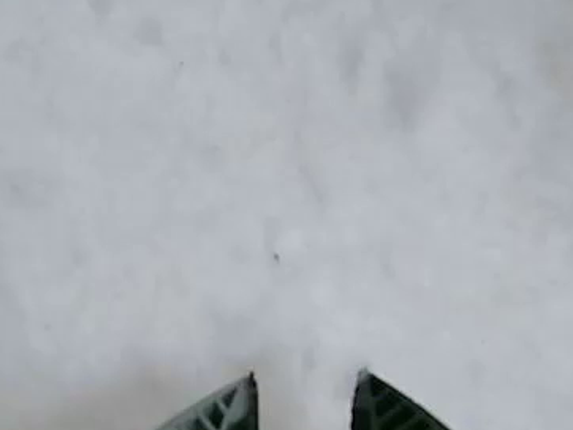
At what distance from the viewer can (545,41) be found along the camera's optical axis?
16.8 cm

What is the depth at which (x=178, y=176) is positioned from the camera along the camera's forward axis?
166 millimetres

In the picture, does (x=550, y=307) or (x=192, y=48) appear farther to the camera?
(x=192, y=48)

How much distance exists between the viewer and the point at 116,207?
166 mm

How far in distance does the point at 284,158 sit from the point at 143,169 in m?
0.033

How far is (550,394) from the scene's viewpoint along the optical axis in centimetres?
14.4

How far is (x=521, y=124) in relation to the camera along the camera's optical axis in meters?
0.162

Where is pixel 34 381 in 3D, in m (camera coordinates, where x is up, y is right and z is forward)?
(-0.036, -0.055, 0.155)

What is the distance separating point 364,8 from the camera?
0.175 metres

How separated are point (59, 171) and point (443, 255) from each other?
0.091 m

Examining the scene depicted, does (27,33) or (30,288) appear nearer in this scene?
(30,288)

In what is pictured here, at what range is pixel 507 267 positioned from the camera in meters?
0.153

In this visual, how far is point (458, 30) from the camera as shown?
17.1 centimetres

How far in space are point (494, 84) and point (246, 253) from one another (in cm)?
6.9

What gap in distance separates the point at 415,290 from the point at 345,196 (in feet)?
0.086

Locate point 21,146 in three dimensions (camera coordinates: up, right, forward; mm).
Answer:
(16, -63, 173)

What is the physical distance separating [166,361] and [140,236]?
2.9 centimetres

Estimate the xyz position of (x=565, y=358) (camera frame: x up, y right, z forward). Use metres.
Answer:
(-0.030, 0.058, 0.146)

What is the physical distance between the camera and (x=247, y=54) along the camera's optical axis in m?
0.174

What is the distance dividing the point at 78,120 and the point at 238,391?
84 millimetres
